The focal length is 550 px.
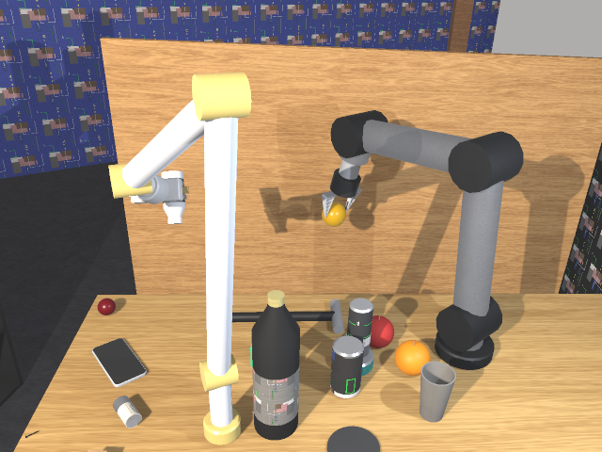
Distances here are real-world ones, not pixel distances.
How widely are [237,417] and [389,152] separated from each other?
0.670 meters

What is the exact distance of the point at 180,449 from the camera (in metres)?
1.055

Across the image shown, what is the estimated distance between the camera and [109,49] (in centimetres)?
154.0

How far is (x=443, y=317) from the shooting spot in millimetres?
1247

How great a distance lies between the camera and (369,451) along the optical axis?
1044 millimetres

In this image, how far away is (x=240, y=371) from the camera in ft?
4.073

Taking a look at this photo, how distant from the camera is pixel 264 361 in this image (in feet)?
3.231

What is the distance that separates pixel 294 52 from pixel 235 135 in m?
0.930

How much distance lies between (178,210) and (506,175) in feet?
2.259

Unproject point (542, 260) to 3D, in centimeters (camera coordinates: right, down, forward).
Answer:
(85.0, 12.1, 188.3)

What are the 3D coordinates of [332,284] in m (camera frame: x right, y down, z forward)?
(0.111, 0.205, 1.915)

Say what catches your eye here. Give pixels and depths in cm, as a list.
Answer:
- ball (106, 306): 139.3 cm
- can (360, 321): 117.5 cm
- cup (435, 393): 106.4 cm

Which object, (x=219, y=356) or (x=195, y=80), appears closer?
(x=195, y=80)

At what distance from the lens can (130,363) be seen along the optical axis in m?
1.250

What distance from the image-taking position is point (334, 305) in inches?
55.92

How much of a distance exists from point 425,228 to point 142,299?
917 mm

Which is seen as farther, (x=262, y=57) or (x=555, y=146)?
(x=555, y=146)
